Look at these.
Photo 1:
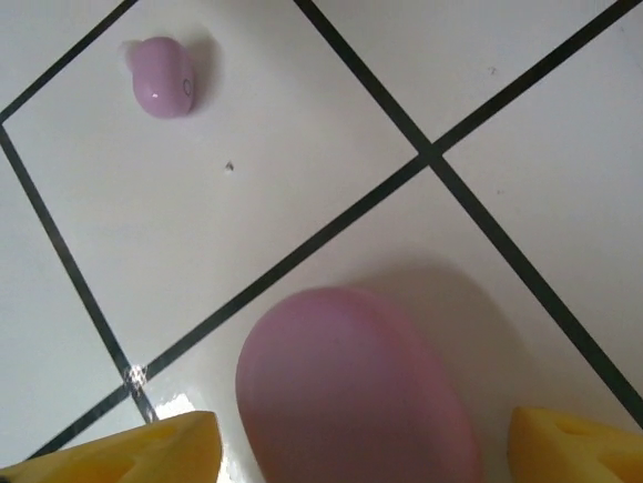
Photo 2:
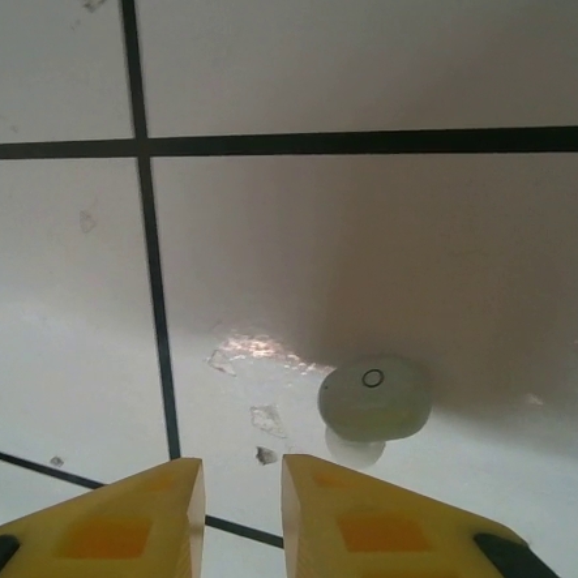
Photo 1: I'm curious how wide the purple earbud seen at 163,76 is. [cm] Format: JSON {"estimate_cm": 1.7}
